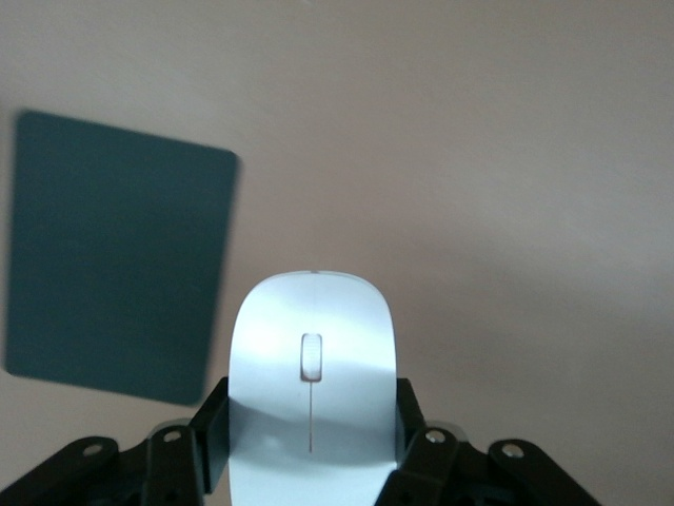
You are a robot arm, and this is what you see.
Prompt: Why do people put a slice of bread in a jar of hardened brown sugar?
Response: The sugar absorbs moisture from the bread and becomes soft again.

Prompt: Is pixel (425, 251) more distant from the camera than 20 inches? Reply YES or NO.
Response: NO

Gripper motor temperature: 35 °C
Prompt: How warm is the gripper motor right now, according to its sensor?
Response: 35 °C

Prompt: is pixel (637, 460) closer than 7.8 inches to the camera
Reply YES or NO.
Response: NO

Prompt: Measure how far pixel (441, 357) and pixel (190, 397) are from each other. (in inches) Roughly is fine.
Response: The estimated distance from pixel (190, 397) to pixel (441, 357) is 8 inches.

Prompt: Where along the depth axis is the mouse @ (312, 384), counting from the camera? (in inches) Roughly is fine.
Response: The mouse @ (312, 384) is at a depth of 5 inches.

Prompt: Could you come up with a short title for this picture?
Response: A Robot's Grip on Everyday Tech

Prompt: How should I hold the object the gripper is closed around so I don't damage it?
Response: Gently by its sides, without squeezing hard.

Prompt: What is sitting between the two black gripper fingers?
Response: A white computer mouse is between the two black gripper fingers.

